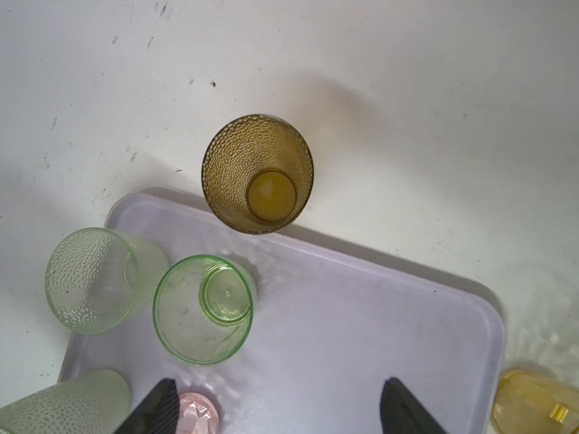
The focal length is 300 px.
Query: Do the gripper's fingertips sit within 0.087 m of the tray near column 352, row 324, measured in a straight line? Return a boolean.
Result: False
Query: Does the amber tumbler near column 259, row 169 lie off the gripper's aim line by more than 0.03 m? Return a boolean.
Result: False
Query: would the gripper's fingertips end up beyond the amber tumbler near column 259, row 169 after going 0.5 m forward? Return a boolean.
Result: True
